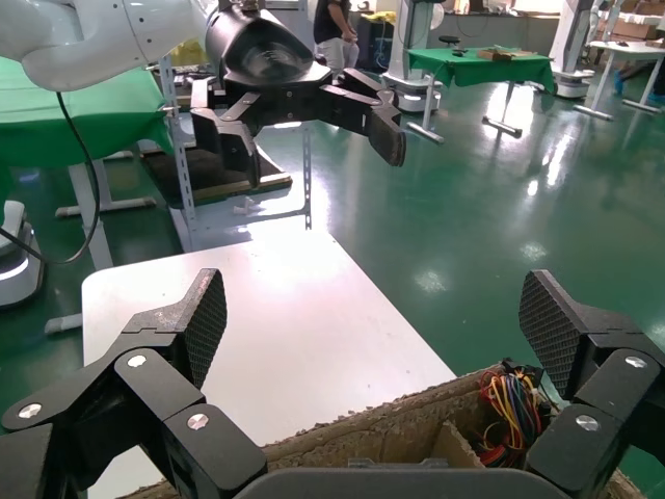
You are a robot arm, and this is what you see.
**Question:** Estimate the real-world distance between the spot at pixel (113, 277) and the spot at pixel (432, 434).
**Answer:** It's about 75.1 cm.

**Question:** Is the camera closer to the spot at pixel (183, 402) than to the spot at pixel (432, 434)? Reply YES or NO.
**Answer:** YES.

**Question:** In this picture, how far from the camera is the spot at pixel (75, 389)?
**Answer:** 9.2 cm.

